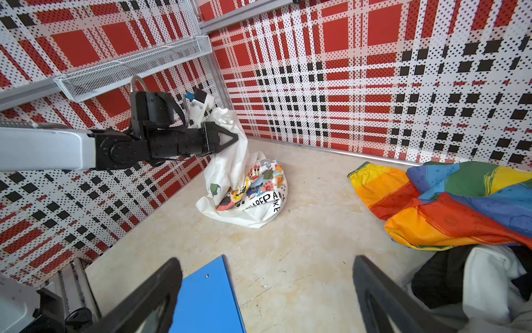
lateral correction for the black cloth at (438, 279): right
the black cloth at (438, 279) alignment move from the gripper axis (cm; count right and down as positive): (25.7, 18.6)
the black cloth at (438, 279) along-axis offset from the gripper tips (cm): 11.2
